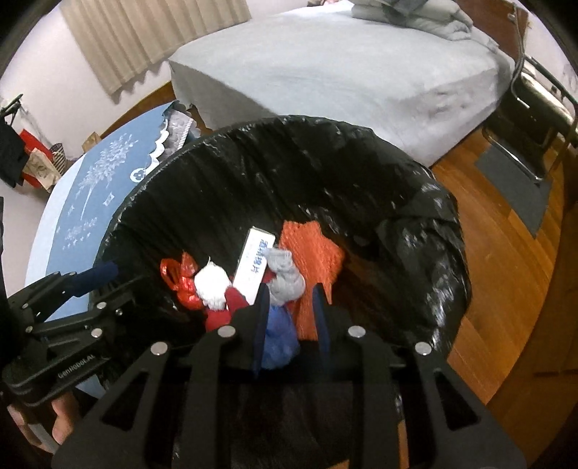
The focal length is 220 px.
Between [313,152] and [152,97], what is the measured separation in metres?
2.28

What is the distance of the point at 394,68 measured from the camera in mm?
359

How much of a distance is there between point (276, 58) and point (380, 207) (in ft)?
1.83

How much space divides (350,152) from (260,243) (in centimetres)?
14.0

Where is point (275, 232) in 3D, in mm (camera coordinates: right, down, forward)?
(-20, -5, 293)

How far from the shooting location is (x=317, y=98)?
1.137ft

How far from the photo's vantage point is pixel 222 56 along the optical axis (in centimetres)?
60.7

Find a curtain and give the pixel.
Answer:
(144, 36)

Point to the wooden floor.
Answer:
(506, 288)

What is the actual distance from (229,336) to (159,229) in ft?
0.74

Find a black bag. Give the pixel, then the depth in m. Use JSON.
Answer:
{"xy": [415, 231], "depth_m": 0.130}

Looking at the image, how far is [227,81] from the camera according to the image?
50.7 centimetres

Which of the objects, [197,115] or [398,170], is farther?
[197,115]

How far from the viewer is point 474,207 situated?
2.135 ft

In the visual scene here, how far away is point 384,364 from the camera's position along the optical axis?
0.192 ft

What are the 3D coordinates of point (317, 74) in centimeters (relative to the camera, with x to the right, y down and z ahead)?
(5.6, -33.5, 36.8)

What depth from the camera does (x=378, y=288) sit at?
0.495 ft

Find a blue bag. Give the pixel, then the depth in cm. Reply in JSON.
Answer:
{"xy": [278, 335], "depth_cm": 21.5}

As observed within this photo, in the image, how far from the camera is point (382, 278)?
148 millimetres

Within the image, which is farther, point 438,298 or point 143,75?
point 143,75

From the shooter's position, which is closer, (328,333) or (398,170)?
(328,333)
